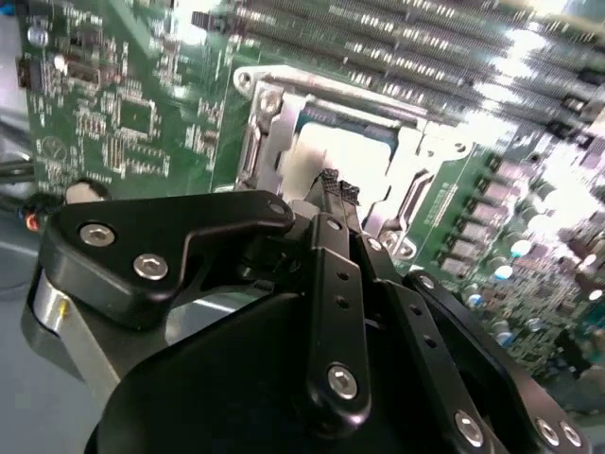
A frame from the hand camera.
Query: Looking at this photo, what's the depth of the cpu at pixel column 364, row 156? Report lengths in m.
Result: Roughly 0.157 m.
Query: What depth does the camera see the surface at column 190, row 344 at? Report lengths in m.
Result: Roughly 0.065 m.
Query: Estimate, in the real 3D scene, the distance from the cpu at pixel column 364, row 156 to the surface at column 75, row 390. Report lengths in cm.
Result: Roughly 15.3 cm.
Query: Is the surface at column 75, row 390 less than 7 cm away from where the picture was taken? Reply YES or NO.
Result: NO.
